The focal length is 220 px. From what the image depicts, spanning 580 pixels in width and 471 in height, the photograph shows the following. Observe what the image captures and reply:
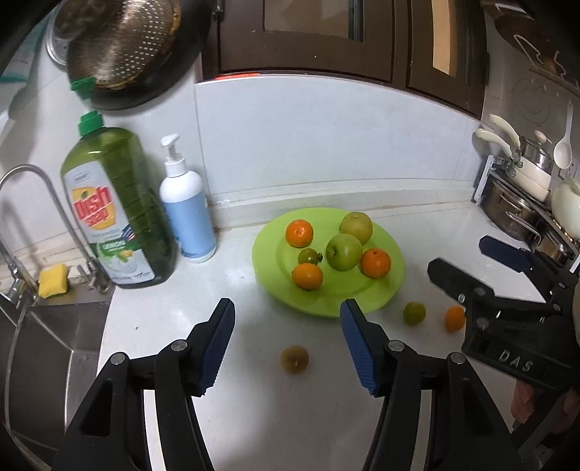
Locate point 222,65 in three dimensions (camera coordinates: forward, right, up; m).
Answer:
(0.266, -0.106, 0.298)

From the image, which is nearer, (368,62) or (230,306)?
(230,306)

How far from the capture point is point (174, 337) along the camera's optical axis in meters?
0.225

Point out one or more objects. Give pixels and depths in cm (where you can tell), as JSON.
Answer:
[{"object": "small orange", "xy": [455, 319], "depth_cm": 21.0}, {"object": "green dish-soap bottle", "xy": [116, 210], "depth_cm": 19.3}, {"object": "sink", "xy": [47, 348]}, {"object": "white pump bottle", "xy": [187, 214], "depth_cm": 25.8}, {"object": "brownish fruit", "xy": [294, 359], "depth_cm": 19.2}, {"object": "lime-green plate", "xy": [384, 301], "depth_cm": 24.4}]

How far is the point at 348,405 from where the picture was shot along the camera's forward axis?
0.171m

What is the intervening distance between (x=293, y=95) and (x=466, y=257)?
419 mm

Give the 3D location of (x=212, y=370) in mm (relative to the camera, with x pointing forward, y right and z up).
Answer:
(75, -29, -49)

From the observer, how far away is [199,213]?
10.68 inches

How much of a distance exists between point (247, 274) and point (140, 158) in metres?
0.211

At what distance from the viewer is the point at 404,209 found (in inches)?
17.29

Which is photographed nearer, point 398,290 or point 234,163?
point 398,290

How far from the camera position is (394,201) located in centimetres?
43.7

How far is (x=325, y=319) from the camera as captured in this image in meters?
0.251

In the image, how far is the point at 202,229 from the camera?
288mm

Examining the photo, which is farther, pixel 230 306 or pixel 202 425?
pixel 202 425

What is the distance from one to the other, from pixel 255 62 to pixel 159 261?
0.349m

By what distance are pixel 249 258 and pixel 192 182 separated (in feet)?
0.457

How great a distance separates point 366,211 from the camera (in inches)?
16.94
